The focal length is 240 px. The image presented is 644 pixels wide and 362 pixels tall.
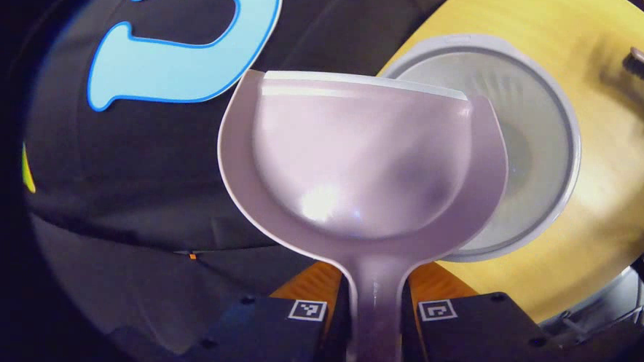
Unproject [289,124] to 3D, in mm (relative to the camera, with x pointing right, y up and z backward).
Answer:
(-25, 46, -167)

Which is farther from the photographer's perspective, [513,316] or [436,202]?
[436,202]

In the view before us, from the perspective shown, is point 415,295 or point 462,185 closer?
point 415,295

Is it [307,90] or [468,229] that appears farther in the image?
[307,90]

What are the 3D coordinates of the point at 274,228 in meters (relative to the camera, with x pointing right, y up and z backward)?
(-0.030, -0.032, -0.137)

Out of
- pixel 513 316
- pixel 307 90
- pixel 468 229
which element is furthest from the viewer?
pixel 307 90

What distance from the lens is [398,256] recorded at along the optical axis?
4.71 inches

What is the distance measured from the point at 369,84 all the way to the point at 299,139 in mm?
70

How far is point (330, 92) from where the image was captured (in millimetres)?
164

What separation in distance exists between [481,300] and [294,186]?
0.447 ft

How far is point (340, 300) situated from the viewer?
0.301ft

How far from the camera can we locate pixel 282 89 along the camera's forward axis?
0.554ft

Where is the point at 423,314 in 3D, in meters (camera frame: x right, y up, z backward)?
(0.034, -0.057, -0.067)

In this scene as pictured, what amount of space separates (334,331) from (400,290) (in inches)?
1.68

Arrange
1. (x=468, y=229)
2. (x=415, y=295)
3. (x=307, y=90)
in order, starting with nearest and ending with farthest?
(x=415, y=295) → (x=468, y=229) → (x=307, y=90)

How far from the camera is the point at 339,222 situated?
0.156 metres

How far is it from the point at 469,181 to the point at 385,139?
2.84 inches

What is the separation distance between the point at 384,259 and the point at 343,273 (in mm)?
24

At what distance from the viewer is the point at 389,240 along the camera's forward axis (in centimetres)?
14.3

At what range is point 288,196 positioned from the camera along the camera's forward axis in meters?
0.163

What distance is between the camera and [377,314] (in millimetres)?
95

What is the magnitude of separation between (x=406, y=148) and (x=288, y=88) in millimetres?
105

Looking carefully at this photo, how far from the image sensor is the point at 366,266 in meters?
0.116
